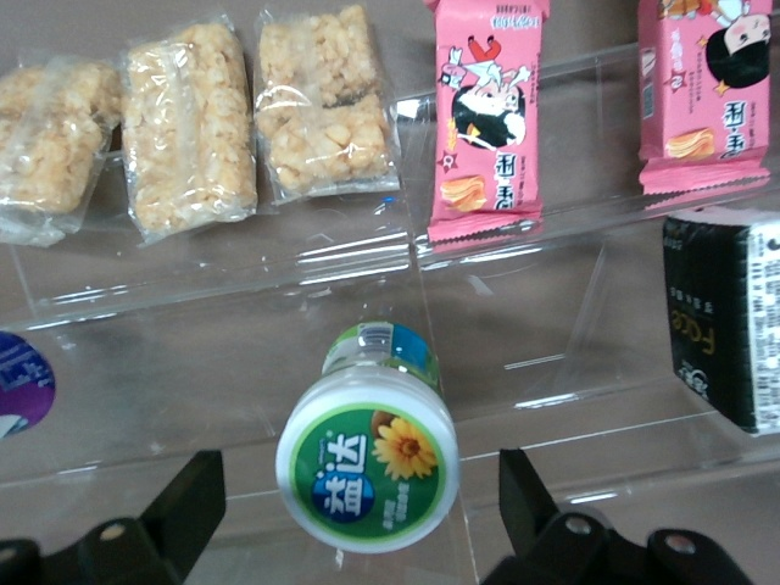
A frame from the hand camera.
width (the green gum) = 0.053 meters
